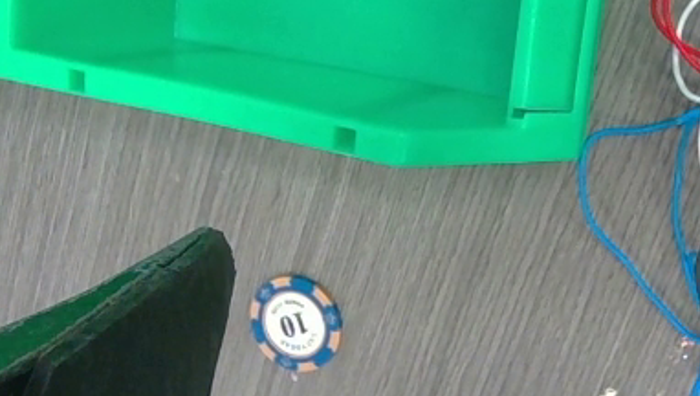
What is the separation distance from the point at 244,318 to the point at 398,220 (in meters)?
0.083

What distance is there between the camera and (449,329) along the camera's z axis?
304mm

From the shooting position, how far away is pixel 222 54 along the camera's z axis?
29.9 centimetres

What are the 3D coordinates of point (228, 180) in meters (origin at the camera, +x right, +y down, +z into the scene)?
(-0.047, -0.007, 0.332)

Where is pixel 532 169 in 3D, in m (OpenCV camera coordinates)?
(0.065, -0.010, 0.276)

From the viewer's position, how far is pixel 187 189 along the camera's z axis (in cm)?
34.1

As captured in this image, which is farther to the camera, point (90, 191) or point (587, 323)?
point (90, 191)

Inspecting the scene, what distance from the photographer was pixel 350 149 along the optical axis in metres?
0.217

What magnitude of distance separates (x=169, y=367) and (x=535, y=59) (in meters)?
0.142

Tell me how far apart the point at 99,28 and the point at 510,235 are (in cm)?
16.0

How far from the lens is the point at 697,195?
253 mm

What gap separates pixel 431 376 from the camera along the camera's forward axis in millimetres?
312

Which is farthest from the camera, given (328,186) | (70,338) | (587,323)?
(328,186)

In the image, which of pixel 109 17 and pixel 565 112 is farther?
pixel 109 17

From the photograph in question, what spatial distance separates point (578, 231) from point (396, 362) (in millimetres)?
91

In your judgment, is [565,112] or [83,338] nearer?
[83,338]

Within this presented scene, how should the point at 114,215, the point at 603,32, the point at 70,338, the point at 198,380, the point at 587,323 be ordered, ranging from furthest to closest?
the point at 114,215
the point at 587,323
the point at 603,32
the point at 198,380
the point at 70,338

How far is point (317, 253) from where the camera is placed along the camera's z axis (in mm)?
321

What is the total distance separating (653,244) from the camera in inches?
10.37

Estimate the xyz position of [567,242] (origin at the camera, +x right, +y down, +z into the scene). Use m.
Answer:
(0.078, 0.016, 0.276)

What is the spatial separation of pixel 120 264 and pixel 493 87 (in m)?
0.186

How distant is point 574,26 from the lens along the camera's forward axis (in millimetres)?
224

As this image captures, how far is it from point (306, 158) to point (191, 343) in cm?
18.5
